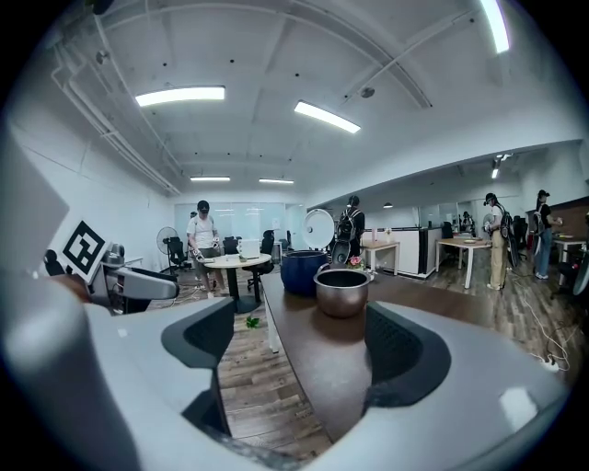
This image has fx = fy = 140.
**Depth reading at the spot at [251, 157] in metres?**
4.33 m

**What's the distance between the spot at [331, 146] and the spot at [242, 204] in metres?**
3.76 m

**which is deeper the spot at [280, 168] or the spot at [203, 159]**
the spot at [280, 168]

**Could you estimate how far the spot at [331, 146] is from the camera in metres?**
3.81 m

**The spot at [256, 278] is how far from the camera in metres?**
2.10 m

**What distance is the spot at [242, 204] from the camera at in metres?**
5.10 m

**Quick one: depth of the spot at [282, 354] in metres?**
1.02 m

